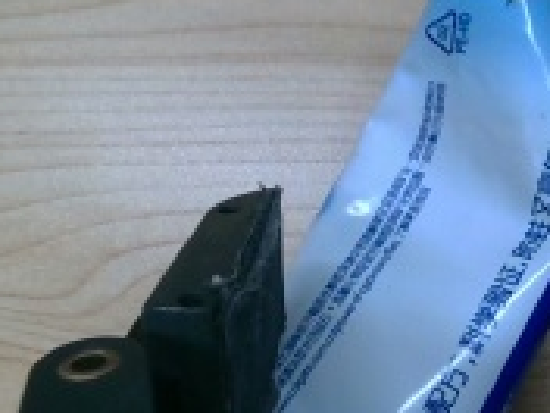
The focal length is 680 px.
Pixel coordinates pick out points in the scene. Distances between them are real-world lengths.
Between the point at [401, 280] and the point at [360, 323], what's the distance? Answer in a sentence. The distance from the point at [401, 280] to the point at [360, 323] is 9 millimeters.
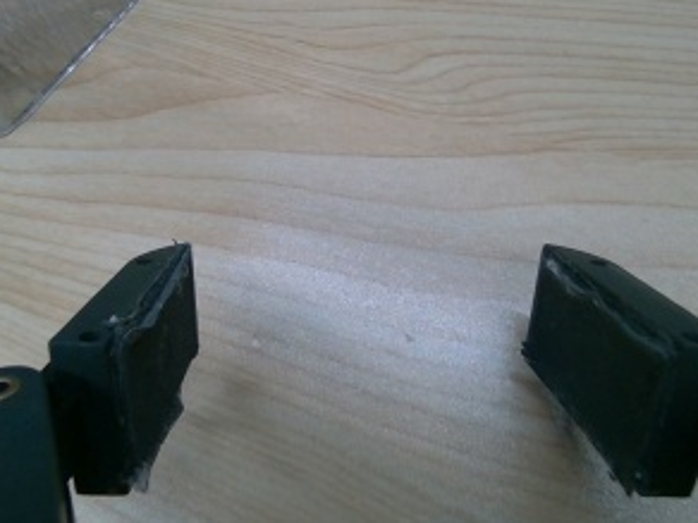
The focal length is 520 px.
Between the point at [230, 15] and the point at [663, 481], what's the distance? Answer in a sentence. The distance from the point at [230, 15] to the point at [663, 481] is 173 millimeters.
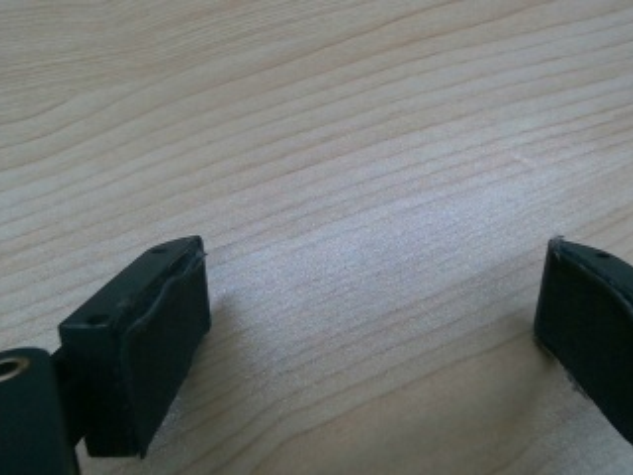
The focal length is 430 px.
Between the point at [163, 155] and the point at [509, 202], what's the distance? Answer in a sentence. The distance from the point at [163, 155] to the point at [509, 202] is 105 millimeters.
